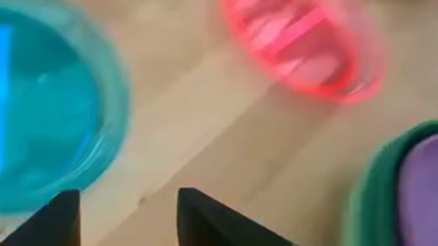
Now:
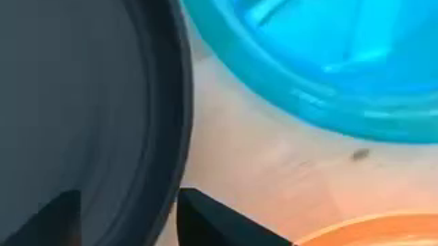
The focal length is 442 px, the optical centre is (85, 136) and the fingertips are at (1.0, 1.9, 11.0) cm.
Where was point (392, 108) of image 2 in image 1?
[15, 193]
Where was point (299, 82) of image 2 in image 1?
out of view
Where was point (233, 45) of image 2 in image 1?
out of view
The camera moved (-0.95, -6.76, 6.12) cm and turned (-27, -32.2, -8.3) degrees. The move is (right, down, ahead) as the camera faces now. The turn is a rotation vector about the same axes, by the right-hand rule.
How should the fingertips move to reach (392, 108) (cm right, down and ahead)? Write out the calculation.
Same point in image 1: (15, 193)
Lens distortion: small
With the camera's turn undone = (15, 193) rotated by (27, 32.2, 8.3) degrees = (291, -23)
Shift in y = -23 - 108 = -131 px
Pixels from centre = -23 - 136 = -159 px
Depth = (focal length * move down - pixels from centre * move ahead) / shift = (442 * (-6.76) - (-159) * 6.12) / (-131) = (-2987.92 - (-973.08)) / (-131) = -2014.84 / (-131) = 15.4 cm
Right of the camera = (x - centre x) * depth / focal length = (392 - 85) * 15.4 / 442 = 10.7 cm
Down from the camera = (y - centre y) * depth / focal length = (108 - 136) * 15.4 / 442 = -1.0 cm
From the fingertips = (right, down, depth) - fingertips = (10.7, -1.0, 15.4) - (1.0, 1.9, 11.0) = (9.7, -2.9, 4.4) cm
Between the fingers? no
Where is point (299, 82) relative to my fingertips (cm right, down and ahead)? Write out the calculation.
Same point in image 1: out of view, so can't triangulate
Estimated depth ≈ 16.5 cm
Right of the camera = (x - centre x) * depth / focal length = (299 - 85) * 16.5 / 442 = 8.0 cm
Down from the camera = (y - centre y) * depth / focal length = (82 - 136) * 16.5 / 442 = -2.0 cm
From the fingertips = (right, down, depth) - fingertips = (8.0, -2.0, 16.5) - (1.0, 1.9, 11.0) = (7.0, -3.9, 5.5) cm
Between the fingers? no
